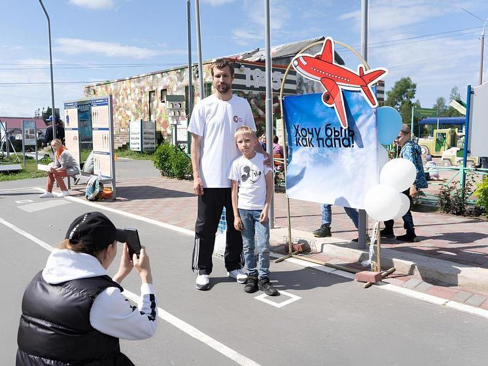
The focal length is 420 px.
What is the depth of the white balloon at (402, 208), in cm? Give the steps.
Endpoints: (402, 193), (395, 219)
Physical size: about 29.6 cm
Size in the image = sqrt((402 - 395)^2 + (219 - 193)^2) = 27 px
Distance from the camera = focal length * physical size / size in the image = 420 * 29.6 / 27 = 460.4 cm
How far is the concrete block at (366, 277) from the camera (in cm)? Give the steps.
Endpoints: (355, 275), (381, 278)
Physical size: about 27.8 cm
Size in the image = sqrt((381 - 355)^2 + (278 - 275)^2) = 26 px
Distance from the camera = focal length * physical size / size in the image = 420 * 27.8 / 26 = 449.1 cm
